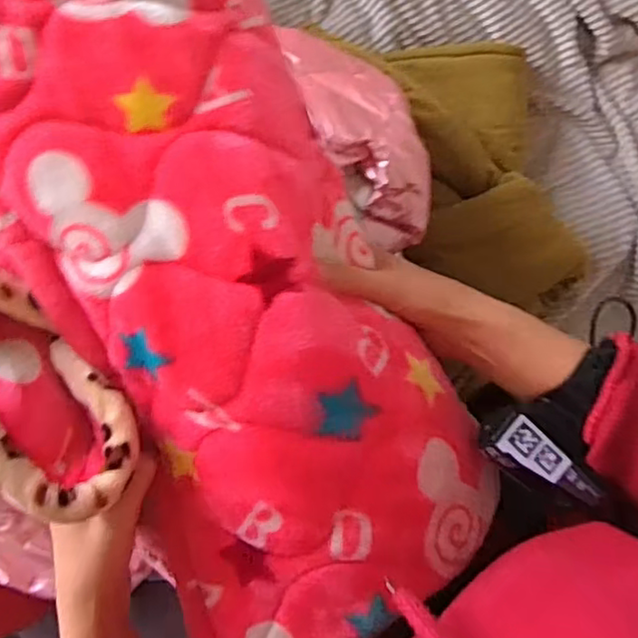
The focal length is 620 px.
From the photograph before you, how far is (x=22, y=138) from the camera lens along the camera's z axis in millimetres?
312

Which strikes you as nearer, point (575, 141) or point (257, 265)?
point (257, 265)

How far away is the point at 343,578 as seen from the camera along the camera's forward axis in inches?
14.44

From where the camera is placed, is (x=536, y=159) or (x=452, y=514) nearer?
(x=452, y=514)

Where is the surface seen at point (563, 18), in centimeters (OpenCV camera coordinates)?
(30.0, -37.7, 78.9)

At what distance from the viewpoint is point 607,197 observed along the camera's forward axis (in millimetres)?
825

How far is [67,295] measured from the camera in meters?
0.336

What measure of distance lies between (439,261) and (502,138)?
8.67 inches

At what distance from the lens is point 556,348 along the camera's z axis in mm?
393

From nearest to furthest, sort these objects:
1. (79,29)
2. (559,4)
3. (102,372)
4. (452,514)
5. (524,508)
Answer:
1. (79,29)
2. (102,372)
3. (452,514)
4. (524,508)
5. (559,4)

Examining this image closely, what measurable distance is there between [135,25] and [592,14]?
26.44 inches

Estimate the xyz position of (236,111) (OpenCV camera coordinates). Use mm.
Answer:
(-46, -116, 332)

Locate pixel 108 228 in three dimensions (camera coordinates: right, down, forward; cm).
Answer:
(-11.4, -4.9, 31.9)

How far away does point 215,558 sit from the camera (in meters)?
0.370

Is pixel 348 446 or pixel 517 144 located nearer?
pixel 348 446

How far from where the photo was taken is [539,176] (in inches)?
33.34

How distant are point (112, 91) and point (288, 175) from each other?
106mm

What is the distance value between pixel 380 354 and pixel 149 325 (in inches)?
5.06

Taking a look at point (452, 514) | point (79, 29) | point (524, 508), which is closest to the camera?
point (79, 29)

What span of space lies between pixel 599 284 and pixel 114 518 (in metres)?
0.704

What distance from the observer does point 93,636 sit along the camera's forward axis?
1.134 feet

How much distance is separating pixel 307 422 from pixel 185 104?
182 millimetres

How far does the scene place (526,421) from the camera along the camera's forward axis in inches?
15.01
